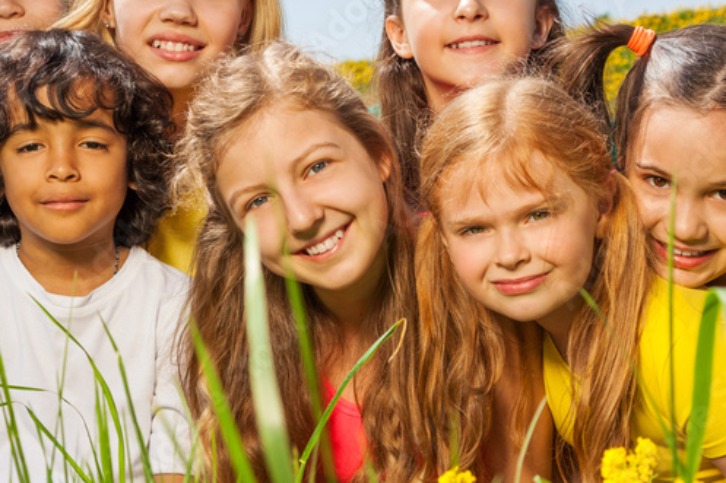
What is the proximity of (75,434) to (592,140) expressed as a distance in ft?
4.68

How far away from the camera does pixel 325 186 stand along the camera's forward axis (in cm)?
248

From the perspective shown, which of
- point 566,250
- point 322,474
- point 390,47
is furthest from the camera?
point 390,47

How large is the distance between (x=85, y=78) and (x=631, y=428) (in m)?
1.61

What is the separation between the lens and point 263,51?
2.77m

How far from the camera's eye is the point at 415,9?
3484 millimetres

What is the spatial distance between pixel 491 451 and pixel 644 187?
75cm

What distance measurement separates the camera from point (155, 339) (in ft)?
8.71

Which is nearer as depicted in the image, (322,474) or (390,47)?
(322,474)

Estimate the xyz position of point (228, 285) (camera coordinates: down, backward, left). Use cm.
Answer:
(11, -264, 34)

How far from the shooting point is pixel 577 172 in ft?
7.67

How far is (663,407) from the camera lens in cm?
224

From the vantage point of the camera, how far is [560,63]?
3065 mm

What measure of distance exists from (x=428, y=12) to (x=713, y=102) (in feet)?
3.67

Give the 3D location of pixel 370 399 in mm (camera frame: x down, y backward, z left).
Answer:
(376, -2521, -16)

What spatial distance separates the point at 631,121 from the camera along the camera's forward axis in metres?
2.72

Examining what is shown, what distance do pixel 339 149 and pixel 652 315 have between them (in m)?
0.81

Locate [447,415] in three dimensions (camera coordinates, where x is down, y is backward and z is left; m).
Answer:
(0.39, -2.41, -0.19)

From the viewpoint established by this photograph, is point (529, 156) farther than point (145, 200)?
No

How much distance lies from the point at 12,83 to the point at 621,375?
66.3 inches

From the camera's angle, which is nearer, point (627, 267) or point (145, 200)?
point (627, 267)

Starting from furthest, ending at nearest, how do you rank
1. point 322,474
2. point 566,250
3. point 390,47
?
1. point 390,47
2. point 322,474
3. point 566,250

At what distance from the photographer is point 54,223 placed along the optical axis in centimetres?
263
